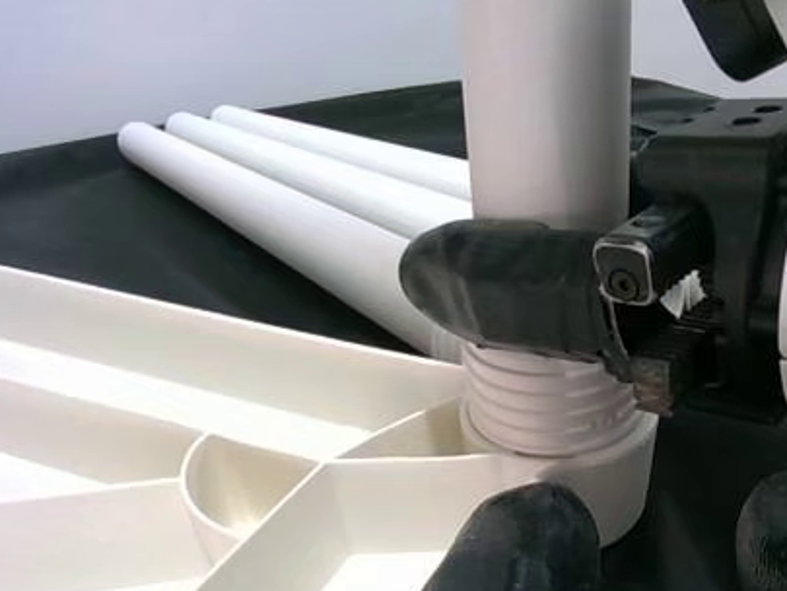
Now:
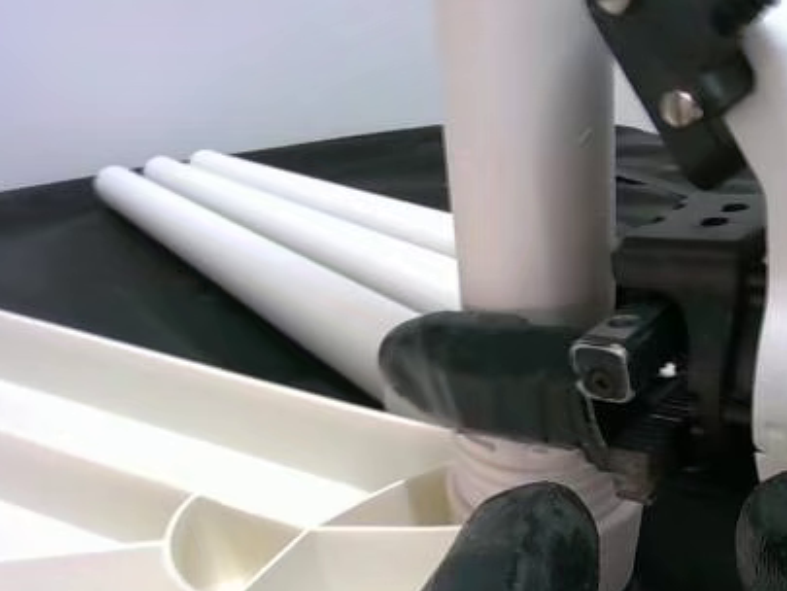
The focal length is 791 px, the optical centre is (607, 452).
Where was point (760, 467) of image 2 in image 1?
[785, 375]
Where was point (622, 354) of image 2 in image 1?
[646, 253]
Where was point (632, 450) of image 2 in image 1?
[653, 357]
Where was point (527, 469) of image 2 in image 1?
[544, 392]
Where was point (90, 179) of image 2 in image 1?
[114, 136]
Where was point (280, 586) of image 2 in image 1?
[295, 519]
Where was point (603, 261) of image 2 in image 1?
[623, 175]
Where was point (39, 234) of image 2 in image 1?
[63, 190]
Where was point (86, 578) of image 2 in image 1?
[102, 512]
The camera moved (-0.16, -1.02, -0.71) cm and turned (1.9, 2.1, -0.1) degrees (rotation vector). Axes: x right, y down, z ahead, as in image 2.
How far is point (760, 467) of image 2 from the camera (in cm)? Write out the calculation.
In image 1: (785, 375)
Lens distortion: small
Corrected for the turn = (785, 375) rotated by (-1.9, -2.1, 0.1) degrees = (754, 402)
Disparity in y = 402 - 467 = -65 px
Pixels from centre = 402 - 452 = -50 px
Depth = (focal length * move down - pixels from centre * move ahead) / disparity = (791 * (-1.02) - (-50) * (-0.71)) / (-65) = (-806.82 - 35.5) / (-65) = -842.32 / (-65) = 13.0 cm
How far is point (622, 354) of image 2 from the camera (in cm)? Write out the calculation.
In image 1: (646, 253)
Lens distortion: small
Corrected for the turn = (646, 253) rotated by (-1.9, -2.1, 0.1) degrees = (617, 281)
Disparity in y = 281 - 354 = -73 px
Pixels from centre = 281 - 452 = -171 px
Depth = (focal length * move down - pixels from centre * move ahead) / disparity = (791 * (-1.02) - (-171) * (-0.71)) / (-73) = (-806.82 - 121.41) / (-73) = -928.23 / (-73) = 12.7 cm
